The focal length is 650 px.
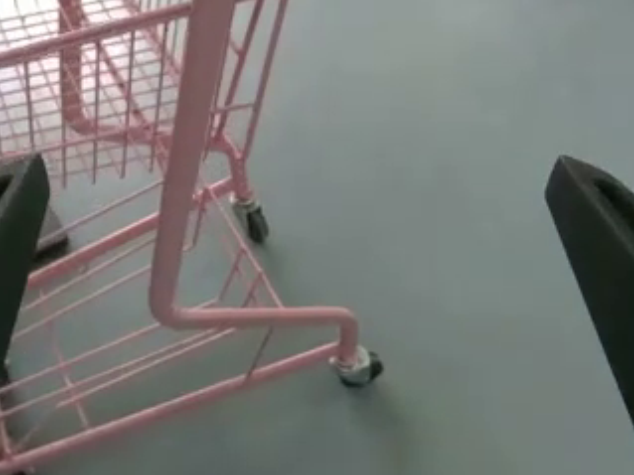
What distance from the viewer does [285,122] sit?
1455 mm

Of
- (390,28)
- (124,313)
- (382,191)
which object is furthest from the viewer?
(390,28)

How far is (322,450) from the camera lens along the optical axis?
1045 millimetres

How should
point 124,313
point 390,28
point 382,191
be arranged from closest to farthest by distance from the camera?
1. point 124,313
2. point 382,191
3. point 390,28

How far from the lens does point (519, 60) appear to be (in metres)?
1.649

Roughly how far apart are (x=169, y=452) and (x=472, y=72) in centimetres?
111.4

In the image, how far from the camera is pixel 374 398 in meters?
1.103

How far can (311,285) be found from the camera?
1217mm

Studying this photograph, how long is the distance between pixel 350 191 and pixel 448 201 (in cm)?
19.7

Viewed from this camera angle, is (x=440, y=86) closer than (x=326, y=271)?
No

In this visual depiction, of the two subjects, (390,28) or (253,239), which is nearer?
(253,239)

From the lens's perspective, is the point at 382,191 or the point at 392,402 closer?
the point at 392,402

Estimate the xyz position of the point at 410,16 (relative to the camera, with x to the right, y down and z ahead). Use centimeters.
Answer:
(23.8, -57.7, 172.0)

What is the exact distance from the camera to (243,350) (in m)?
1.113

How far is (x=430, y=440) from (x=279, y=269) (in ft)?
1.277

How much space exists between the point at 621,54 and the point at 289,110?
0.867m

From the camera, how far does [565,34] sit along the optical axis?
1.730m

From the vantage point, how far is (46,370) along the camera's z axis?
1.059 metres

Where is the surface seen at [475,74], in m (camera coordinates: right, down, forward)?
(0.374, -0.391, 1.603)

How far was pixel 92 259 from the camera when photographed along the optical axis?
3.617 ft

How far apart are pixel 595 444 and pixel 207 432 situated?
1.987ft

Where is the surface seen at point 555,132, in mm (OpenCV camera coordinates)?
(522, -236, 1514)

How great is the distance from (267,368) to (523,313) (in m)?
0.518
